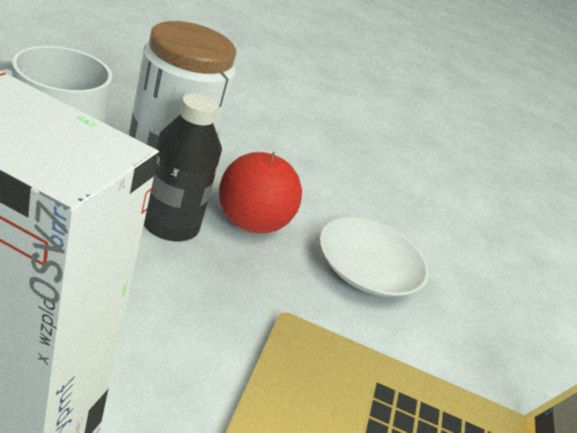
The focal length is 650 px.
What is the true 3D distance from the bottle located at (x=184, y=171) to pixel (x=88, y=404) in mm? ~236 mm
What is the true 3D distance from pixel (x=324, y=309) to pixel (x=168, y=224) in mm? ~162 mm
What is the true 3D distance from the bowl located at (x=373, y=257) to pixel (x=260, y=387) in mm? ~232 mm
What is the true 3D distance from pixel (x=61, y=111) to pixel (x=24, y=406) in mm? ~148 mm
Let me know whether pixel (x=260, y=387) is farther from the camera than 700 mm. Yes or no? no
Determine whether the bowl located at (x=373, y=257) is located at a distance greater than 1000 mm from the camera. Yes or no? no
State how much farther from the camera pixel (x=368, y=233) is than pixel (x=168, y=224). Measure in mm. ~95 mm
